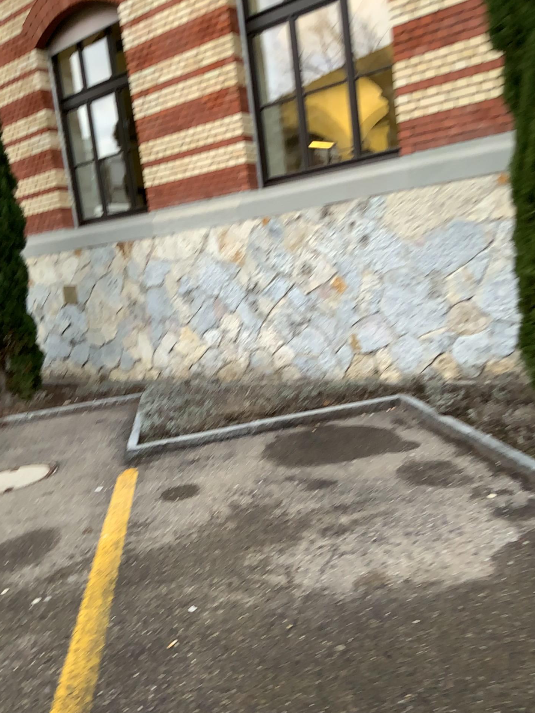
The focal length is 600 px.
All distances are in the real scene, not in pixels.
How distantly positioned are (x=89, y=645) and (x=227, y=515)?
116cm

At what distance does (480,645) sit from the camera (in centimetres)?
202

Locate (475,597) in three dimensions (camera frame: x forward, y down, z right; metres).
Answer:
(2.28, 0.91, 0.79)

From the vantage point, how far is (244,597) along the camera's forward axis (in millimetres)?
2538

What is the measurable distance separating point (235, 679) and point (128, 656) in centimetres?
49

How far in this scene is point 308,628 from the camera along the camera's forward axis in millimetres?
2258

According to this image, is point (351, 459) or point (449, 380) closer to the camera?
point (351, 459)

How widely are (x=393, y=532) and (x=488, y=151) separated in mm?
3468

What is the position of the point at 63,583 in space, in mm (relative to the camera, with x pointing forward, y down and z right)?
(2919, 1107, -995)

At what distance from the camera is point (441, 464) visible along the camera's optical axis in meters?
3.61

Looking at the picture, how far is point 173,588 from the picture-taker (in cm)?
269

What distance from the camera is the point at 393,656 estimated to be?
79.8 inches

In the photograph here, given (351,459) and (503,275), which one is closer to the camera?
(351,459)

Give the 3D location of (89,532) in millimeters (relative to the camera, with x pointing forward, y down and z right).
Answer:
(3479, 1025, -1039)

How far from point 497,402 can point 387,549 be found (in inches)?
63.3

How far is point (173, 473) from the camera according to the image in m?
4.22

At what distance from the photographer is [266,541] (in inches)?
118

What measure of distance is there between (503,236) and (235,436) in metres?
2.63

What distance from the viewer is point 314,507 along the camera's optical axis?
3.31 meters

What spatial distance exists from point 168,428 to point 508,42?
357 centimetres
